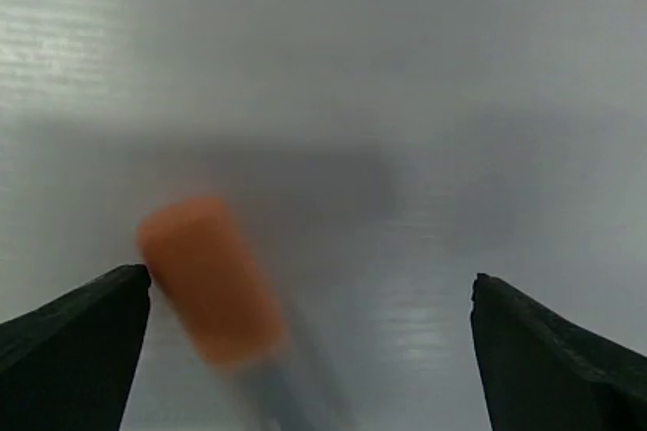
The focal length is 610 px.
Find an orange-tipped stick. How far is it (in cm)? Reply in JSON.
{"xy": [194, 245], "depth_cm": 15.0}
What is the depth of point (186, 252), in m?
0.150
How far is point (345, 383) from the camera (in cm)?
18.6
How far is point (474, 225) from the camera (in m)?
0.182
